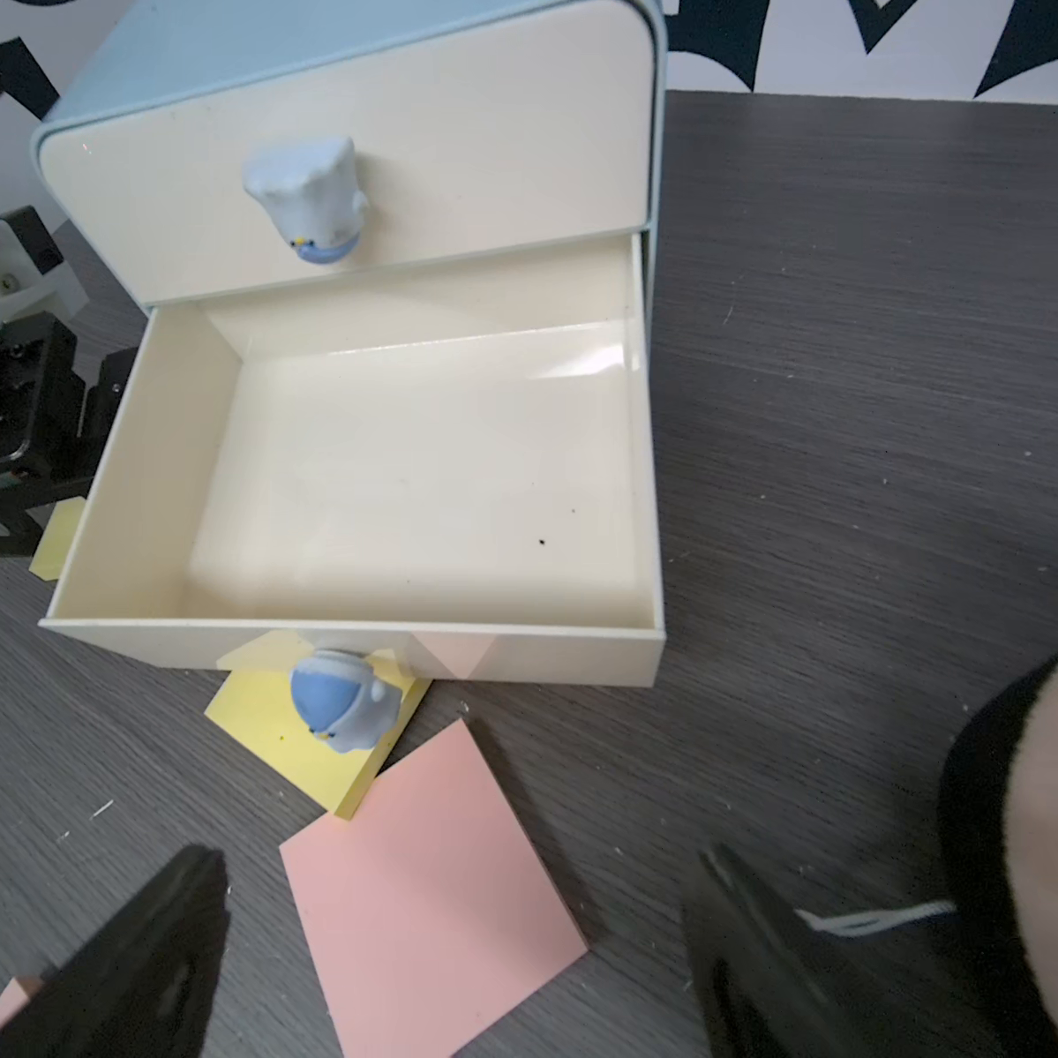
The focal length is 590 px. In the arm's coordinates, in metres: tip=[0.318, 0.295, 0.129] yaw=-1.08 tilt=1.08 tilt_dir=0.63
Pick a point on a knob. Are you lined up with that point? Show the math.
Knob: pixel (340, 706)
Going straight down, the gripper lands at: (556, 916)
Offset right in the image ~ -0.044 m
Offset up in the image ~ 0.041 m
Image right, in the arm's axes = (cos(yaw), sin(yaw)) = (cos(-1.08), sin(-1.08)) = (0.471, -0.882)
Image up, in the arm's axes = (-sin(yaw), cos(yaw)) = (0.882, 0.471)
Move = offset right * image right + offset up * image up = -0.044 * (0.471, -0.882) + 0.041 * (0.882, 0.471) = (0.015, 0.058) m
New position = tip + move = (0.318, 0.295) + (0.015, 0.058) = (0.333, 0.353) m
Distance to move = sqrt(0.015**2 + 0.058**2) = 0.060 m
Lined up (within 0.02 m)? 0.060 >= 0.02, so no
